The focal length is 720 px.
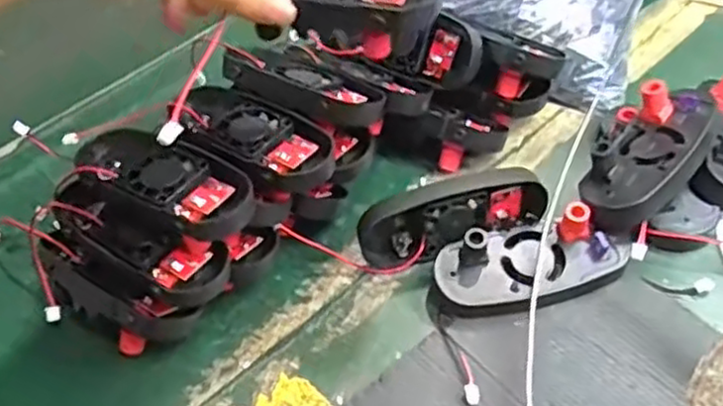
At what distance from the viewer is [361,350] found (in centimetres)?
41.3

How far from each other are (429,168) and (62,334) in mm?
260

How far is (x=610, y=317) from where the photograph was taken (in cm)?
41.0

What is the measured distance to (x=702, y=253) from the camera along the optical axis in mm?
437

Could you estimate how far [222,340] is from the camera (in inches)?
16.76

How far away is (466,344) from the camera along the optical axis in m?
0.406

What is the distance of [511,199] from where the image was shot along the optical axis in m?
0.442

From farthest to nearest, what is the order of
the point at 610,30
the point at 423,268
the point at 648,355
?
the point at 610,30
the point at 423,268
the point at 648,355

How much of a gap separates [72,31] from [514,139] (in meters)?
0.457

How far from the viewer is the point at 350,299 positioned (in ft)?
1.431

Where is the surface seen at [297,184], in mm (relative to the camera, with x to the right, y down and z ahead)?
(-36, -10, 407)

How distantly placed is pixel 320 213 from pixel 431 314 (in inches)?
3.69

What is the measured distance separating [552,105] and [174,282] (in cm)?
30.1

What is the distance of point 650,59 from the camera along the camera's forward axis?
559 millimetres

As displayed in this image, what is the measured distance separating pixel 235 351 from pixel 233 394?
0.093ft

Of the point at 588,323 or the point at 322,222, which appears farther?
the point at 322,222

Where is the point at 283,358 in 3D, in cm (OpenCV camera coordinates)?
(-4.5, 9.0, 41.2)

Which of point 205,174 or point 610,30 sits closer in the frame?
point 205,174

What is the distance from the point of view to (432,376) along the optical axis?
0.396 meters

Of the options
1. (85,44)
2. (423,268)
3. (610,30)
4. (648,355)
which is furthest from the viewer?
(85,44)

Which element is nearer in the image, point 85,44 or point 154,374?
point 154,374

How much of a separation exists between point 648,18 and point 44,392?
0.530 m

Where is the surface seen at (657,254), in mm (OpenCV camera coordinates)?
(183, 32, 443)
